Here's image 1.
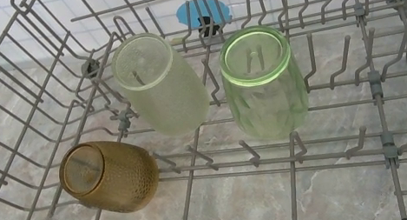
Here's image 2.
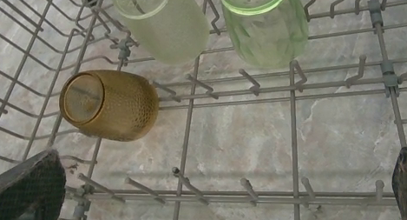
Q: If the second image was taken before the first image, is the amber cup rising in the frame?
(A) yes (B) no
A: B
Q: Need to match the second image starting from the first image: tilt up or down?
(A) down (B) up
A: A
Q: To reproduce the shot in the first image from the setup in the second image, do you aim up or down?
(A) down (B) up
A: B
